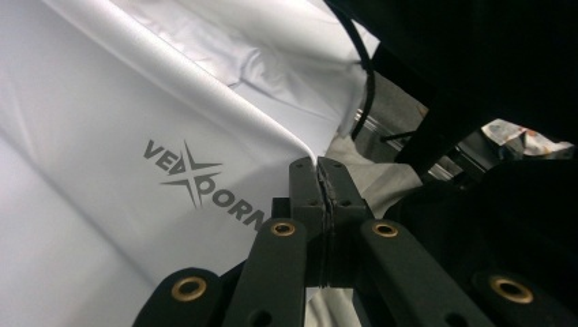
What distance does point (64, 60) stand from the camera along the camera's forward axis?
0.537 ft

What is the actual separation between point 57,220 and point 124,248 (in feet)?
0.12

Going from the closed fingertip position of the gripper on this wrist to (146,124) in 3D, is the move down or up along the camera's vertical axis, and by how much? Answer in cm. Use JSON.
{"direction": "up", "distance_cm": 2.9}

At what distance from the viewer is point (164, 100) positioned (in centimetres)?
15.8

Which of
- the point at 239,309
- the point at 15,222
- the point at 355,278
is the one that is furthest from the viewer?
the point at 15,222

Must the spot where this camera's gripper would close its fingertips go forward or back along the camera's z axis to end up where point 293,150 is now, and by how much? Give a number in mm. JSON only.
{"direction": "forward", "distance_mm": 29}

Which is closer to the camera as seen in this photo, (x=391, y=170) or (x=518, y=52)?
(x=518, y=52)

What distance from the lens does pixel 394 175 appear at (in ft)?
1.17

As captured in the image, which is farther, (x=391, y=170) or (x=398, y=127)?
(x=398, y=127)

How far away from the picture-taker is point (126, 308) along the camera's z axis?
5.75 inches

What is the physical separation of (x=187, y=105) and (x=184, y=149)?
0.02 metres

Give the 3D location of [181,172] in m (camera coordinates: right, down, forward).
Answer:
(-0.057, 0.005, 0.157)

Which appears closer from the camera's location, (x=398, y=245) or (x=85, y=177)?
(x=398, y=245)

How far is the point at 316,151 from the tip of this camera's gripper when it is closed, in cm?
15.0

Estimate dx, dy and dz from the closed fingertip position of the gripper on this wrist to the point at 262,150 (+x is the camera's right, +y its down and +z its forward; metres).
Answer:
(-0.023, -0.014, 0.037)

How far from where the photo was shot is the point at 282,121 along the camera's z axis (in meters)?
0.26

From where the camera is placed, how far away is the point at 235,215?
5.97 inches

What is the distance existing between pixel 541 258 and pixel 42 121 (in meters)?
0.36

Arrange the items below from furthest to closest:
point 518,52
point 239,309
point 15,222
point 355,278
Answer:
point 518,52
point 15,222
point 355,278
point 239,309

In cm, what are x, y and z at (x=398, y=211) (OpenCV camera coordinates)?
(10.9, 4.8, 29.3)

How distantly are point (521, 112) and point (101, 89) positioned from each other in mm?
394

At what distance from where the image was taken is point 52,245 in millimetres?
147

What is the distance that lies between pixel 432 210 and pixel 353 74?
177 mm

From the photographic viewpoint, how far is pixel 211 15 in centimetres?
29.5

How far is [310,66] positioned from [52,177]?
25.1 centimetres

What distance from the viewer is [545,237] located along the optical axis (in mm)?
247

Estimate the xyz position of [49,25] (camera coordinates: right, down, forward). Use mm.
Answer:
(-133, -77, 164)
